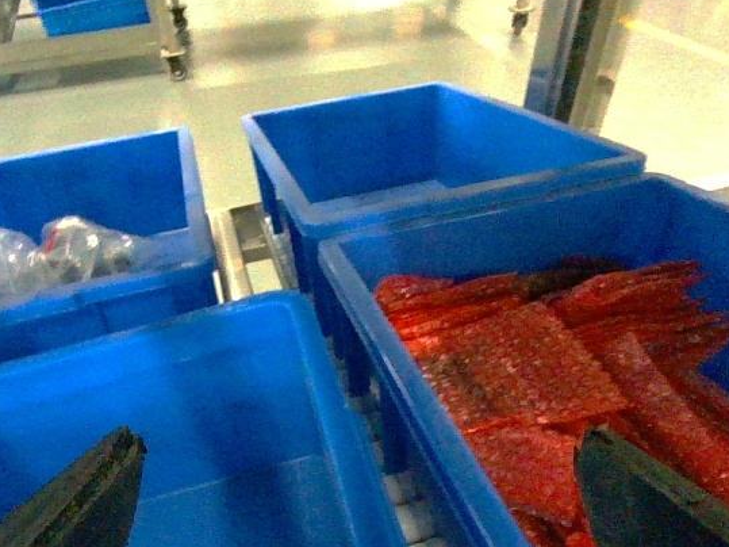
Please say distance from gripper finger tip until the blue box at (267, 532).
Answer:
approx 35.3 cm
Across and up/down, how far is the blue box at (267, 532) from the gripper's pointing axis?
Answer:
4.7 cm to the left, 28.4 cm down
